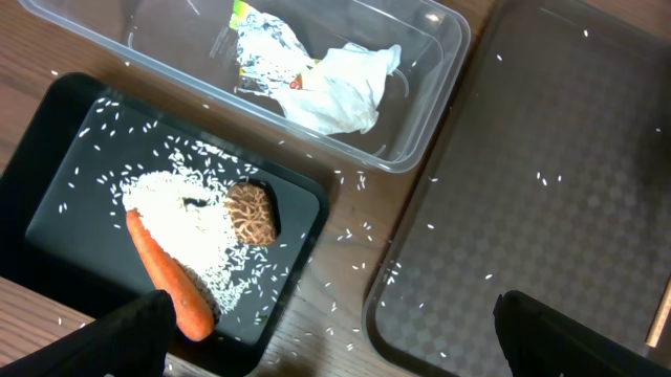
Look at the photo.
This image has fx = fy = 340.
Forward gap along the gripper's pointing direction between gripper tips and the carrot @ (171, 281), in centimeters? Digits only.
17.0
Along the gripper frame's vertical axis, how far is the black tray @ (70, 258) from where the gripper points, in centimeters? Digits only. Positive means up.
-13.3
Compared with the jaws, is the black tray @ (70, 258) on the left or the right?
left
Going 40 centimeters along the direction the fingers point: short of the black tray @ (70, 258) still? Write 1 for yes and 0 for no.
0
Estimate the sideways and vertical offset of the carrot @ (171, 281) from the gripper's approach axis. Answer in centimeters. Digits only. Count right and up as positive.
-15.3, -14.0
